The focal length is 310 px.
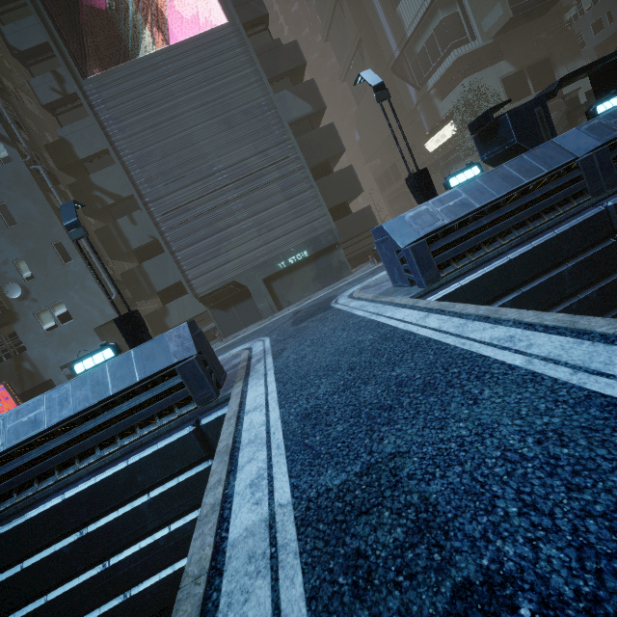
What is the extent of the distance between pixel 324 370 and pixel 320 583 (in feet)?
12.7

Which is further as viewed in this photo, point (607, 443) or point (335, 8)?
point (335, 8)

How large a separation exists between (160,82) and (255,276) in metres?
11.3

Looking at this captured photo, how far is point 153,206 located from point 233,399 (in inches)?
561

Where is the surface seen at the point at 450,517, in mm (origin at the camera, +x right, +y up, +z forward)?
(993, -1458, 2154)

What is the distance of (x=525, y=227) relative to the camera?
848 cm

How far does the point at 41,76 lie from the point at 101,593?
83.4 feet

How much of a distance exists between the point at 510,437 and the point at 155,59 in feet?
72.1

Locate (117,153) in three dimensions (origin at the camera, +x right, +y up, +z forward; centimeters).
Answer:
(-1014, 820, 1634)

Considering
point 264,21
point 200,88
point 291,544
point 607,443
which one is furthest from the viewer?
point 264,21

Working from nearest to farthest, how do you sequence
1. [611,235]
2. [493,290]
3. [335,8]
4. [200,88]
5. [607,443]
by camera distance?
[607,443] < [493,290] < [611,235] < [200,88] < [335,8]

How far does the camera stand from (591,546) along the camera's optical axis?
65.2 inches

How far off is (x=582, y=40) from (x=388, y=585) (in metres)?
55.5

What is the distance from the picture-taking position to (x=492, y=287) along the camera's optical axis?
7941 mm

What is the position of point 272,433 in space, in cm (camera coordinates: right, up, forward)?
(-53, -184, 455)

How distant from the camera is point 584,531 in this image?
1.73 meters

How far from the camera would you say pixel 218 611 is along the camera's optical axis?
2.34 metres

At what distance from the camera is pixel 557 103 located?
29125mm

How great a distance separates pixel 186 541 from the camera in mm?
7277

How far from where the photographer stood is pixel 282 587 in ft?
7.37

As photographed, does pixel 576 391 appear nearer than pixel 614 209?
Yes

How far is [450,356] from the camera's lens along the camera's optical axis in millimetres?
4227

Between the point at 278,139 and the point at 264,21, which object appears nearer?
the point at 278,139
